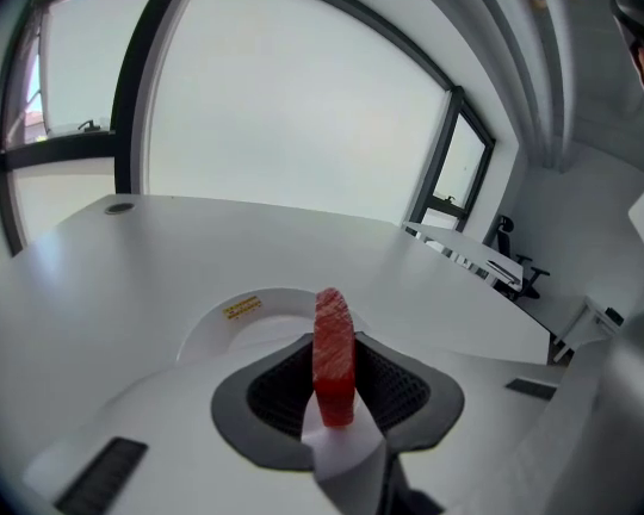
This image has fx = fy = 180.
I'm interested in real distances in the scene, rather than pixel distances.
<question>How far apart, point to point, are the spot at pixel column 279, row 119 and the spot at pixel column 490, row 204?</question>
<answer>1.932 metres.</answer>
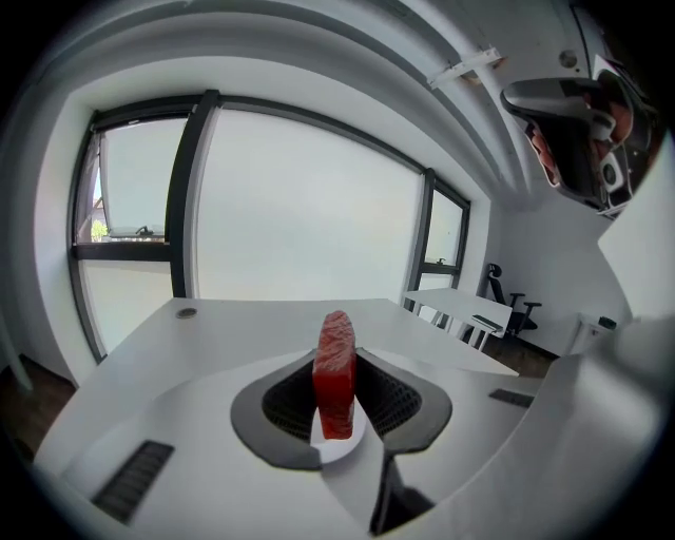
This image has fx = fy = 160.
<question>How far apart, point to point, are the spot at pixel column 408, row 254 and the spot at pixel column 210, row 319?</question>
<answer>1.387 metres.</answer>
